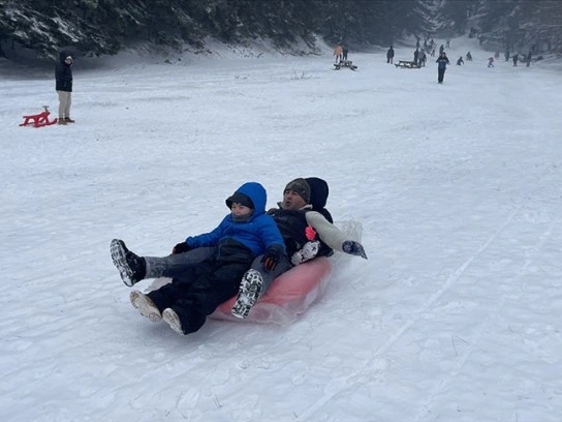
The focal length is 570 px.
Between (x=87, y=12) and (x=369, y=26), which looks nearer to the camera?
(x=87, y=12)

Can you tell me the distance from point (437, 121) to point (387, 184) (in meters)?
8.16

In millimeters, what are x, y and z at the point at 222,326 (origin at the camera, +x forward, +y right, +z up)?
(5090, -517, -1022)

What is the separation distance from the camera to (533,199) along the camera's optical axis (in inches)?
350

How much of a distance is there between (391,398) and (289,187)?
2.87m

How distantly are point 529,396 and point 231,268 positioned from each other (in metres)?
2.57

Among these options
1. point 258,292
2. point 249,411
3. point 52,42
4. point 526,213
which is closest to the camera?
point 249,411

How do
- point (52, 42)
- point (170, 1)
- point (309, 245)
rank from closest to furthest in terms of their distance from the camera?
point (309, 245) → point (52, 42) → point (170, 1)

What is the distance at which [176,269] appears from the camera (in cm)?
535

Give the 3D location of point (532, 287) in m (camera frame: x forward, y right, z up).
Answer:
(5.60, 2.47, -0.74)

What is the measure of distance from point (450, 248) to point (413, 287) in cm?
135

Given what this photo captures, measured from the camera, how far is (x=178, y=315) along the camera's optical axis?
4533 millimetres

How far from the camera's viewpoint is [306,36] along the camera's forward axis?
5620 centimetres

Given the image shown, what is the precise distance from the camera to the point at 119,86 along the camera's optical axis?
26.0 meters

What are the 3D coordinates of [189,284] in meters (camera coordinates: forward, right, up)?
(5.01, -0.80, -0.65)

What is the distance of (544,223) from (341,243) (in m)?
3.56

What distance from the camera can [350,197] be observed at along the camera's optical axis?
940 cm

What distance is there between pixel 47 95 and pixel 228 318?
65.0 feet

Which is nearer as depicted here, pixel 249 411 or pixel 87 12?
pixel 249 411

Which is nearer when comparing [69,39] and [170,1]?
[69,39]

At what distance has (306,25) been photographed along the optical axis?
185ft

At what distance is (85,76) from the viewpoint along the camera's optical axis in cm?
3055

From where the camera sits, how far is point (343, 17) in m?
66.6
